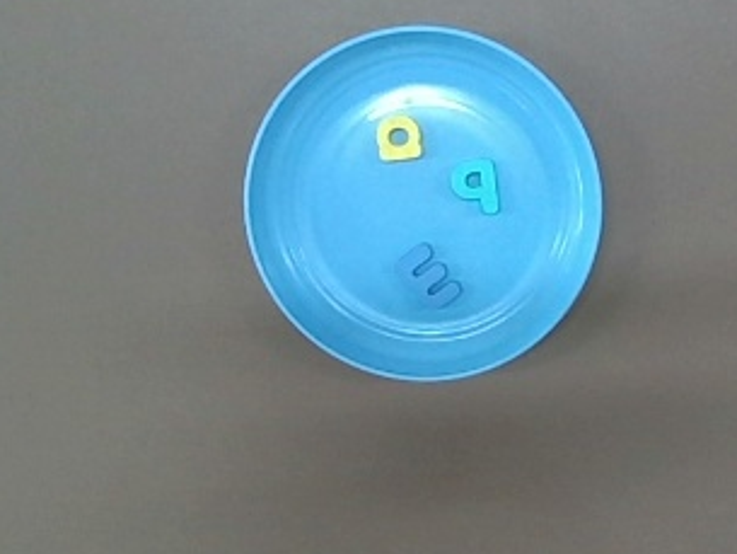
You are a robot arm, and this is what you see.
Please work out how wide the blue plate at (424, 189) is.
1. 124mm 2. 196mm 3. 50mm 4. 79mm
2
